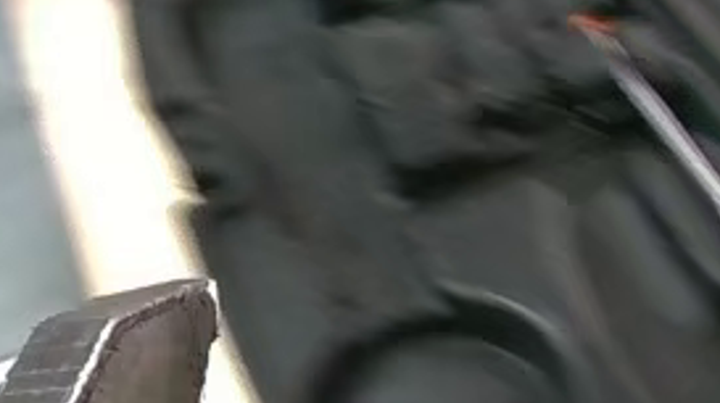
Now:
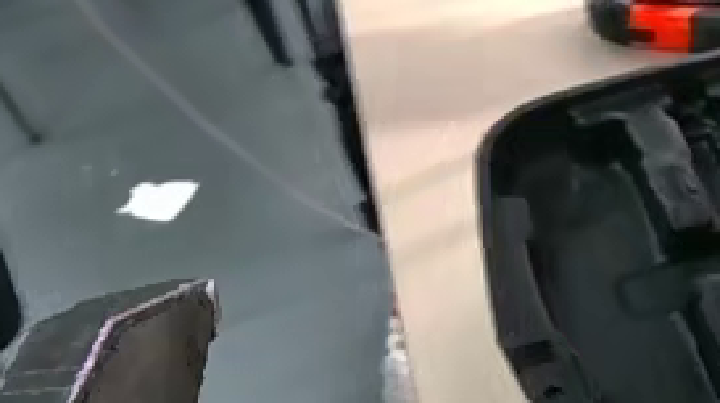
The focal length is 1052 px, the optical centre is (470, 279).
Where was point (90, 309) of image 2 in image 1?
on the gripper
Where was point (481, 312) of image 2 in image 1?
[131, 90]
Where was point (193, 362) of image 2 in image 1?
on the gripper
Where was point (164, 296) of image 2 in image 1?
on the gripper
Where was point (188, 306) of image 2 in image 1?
on the gripper
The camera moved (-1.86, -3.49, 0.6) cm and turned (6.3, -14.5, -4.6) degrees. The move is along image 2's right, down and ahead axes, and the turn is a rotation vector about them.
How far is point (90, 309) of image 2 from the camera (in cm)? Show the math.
Match in image 1: it moves with the camera, so can't triangulate
Depth by eye ~ 8.0 cm
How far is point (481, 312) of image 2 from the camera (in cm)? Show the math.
Match in image 1: (131, 90)
Lens distortion: small
With the camera's turn undone = (131, 90) rotated by (-6.3, 14.5, 4.6) degrees = (421, 199)
Disparity in y = 199 - 312 = -113 px
Pixels from centre = 199 - 279 = -80 px
Depth = (focal length * move down - pixels from centre * move ahead) / disparity = (1052 * (-3.49) - (-80) * 0.6) / (-113) = (-3671.48 - (-48)) / (-113) = -3623.48 / (-113) = 32.1 cm
